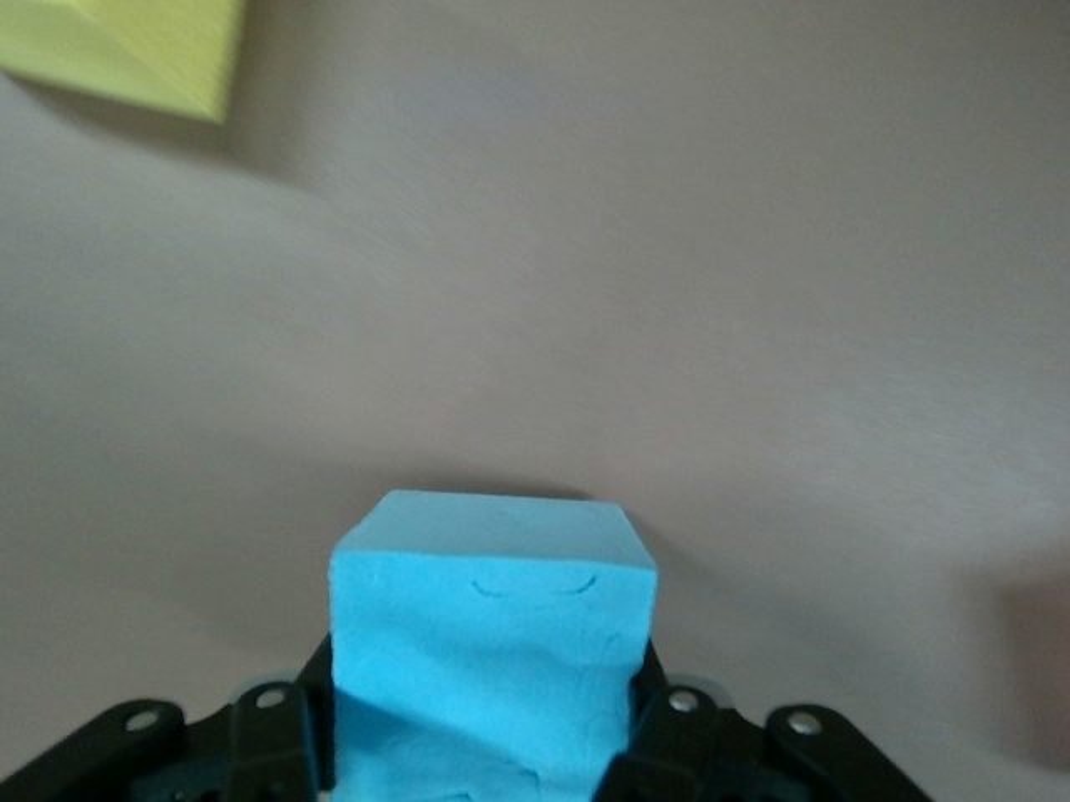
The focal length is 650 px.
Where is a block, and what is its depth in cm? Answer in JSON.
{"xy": [492, 614], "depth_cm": 11.6}
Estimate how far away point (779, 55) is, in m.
0.178
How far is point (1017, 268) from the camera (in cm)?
18.2
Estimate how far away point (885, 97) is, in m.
0.179
